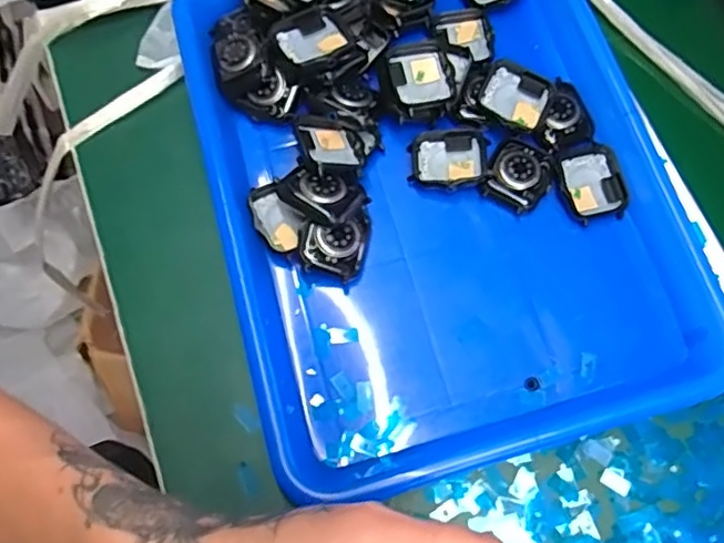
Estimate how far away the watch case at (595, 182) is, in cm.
37.5
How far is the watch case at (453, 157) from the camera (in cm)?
37.4
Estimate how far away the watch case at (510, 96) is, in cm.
38.6
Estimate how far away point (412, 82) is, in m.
0.370
